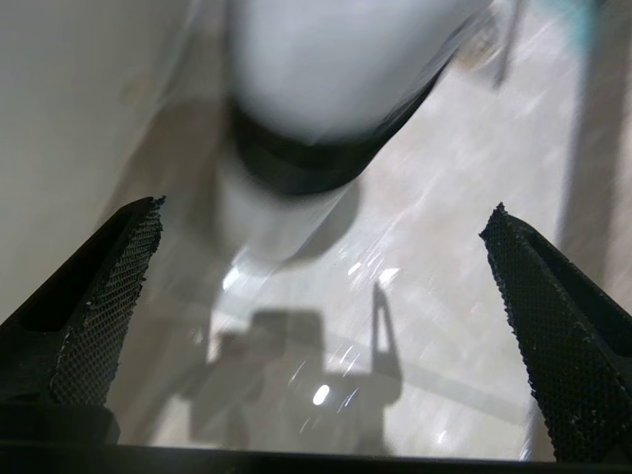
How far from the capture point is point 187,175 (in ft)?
0.945

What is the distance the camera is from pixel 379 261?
0.300 meters

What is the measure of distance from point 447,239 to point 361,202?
0.225ft

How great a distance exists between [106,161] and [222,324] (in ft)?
0.416

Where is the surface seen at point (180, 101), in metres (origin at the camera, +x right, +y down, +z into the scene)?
(-0.099, -0.099, 0.302)

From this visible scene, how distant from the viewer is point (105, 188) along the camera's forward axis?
0.861 feet

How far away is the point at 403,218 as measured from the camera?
1.023ft

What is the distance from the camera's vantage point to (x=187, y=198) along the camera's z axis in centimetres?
28.4

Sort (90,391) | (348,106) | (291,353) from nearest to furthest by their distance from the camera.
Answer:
(90,391) → (348,106) → (291,353)

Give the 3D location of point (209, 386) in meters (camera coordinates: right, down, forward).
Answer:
(-0.065, 0.092, 0.255)

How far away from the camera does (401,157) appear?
1.064ft

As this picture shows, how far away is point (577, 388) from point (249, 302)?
0.212 metres

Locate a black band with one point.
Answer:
(299,167)

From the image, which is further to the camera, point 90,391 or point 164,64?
point 164,64

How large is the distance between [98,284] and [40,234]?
17.5cm

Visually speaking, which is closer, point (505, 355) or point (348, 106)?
point (348, 106)

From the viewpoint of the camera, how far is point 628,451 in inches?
2.81

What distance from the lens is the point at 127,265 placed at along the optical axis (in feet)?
0.304
